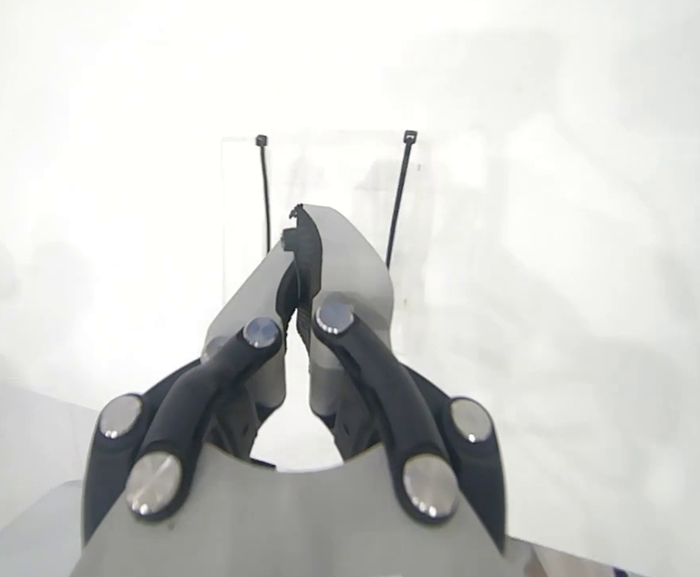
* **point 434,465 camera range:** 6.9 cm
* **measured distance point 388,445 to point 660,524:** 22.5 cm
* **nearer of point 515,344 and point 472,411:** Point 472,411
* **farther from viewpoint point 388,445 vs point 640,426:** Point 640,426
* **nearer the camera, point 660,524 or point 516,129:** Point 516,129
